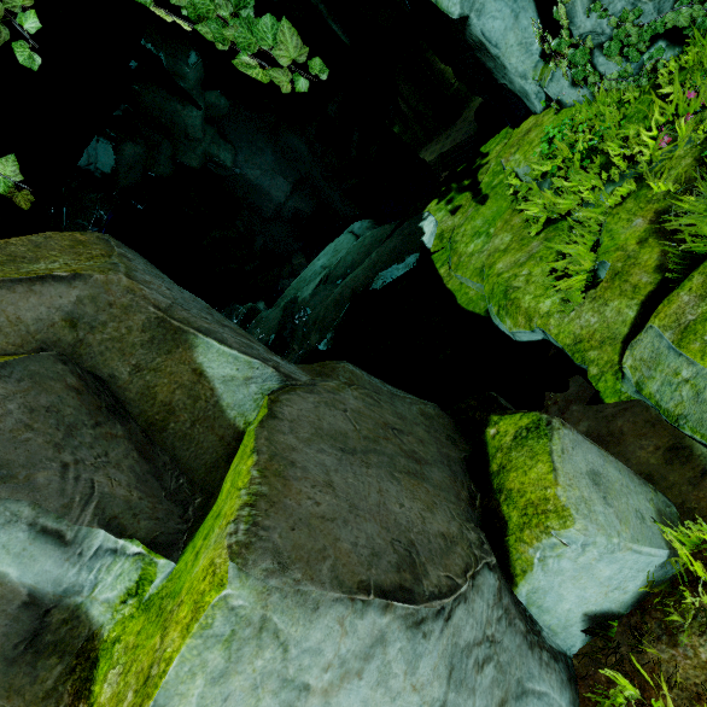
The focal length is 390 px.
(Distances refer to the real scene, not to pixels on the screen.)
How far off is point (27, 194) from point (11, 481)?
198cm

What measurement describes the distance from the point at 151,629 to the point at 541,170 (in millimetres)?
6338

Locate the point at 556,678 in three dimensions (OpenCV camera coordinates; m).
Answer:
(1.17, 1.88, 2.17)

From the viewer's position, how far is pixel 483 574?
1.91 meters

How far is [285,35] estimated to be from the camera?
7.11ft

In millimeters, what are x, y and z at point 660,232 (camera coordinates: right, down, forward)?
(3089, -1215, 3796)

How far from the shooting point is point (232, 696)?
1.15m

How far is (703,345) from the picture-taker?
2.60 meters

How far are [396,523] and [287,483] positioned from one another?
0.59m

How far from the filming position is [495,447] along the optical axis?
2641 mm

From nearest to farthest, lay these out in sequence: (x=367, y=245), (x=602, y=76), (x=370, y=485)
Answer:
(x=370, y=485) < (x=602, y=76) < (x=367, y=245)

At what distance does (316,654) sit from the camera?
4.09 feet

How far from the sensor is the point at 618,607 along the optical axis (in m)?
2.37

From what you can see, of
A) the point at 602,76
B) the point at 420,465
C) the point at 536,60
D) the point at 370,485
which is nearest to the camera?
the point at 370,485

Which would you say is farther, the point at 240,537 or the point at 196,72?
the point at 196,72

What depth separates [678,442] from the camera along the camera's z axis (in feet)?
8.98

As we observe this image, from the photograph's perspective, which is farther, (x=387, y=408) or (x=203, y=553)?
(x=387, y=408)

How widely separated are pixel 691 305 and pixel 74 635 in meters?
4.04

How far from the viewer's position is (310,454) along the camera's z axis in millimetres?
1998

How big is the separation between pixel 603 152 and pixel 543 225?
1.21m

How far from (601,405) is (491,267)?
2945 mm

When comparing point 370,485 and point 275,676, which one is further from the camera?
point 370,485

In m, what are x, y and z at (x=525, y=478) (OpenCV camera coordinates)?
(1.05, 0.76, 2.31)
